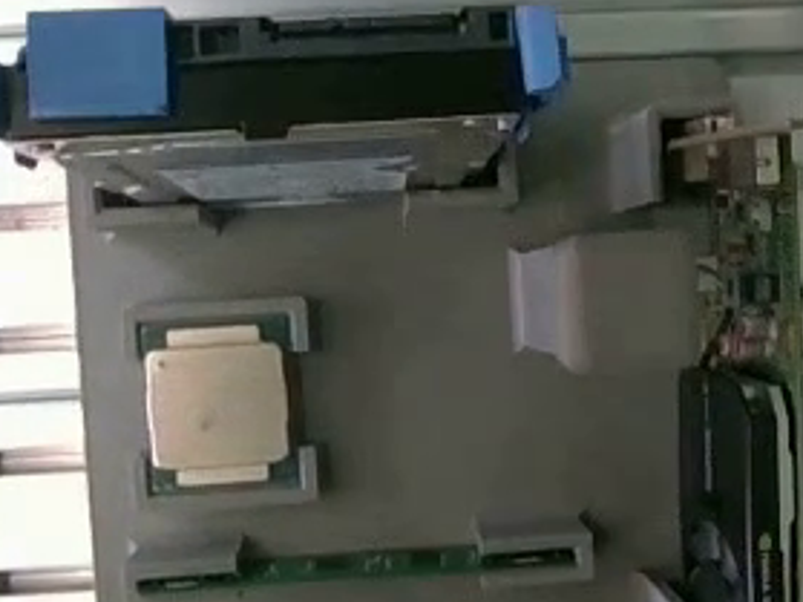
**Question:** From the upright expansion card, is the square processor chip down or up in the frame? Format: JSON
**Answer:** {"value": "up"}

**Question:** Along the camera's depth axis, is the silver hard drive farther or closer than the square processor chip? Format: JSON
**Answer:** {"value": "closer"}

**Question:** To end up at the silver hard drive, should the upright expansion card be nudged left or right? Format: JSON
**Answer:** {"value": "left"}

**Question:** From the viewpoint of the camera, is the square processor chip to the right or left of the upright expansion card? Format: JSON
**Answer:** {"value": "left"}

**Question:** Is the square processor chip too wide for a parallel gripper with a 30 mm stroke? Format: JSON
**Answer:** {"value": true}

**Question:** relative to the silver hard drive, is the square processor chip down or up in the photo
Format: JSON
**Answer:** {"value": "down"}

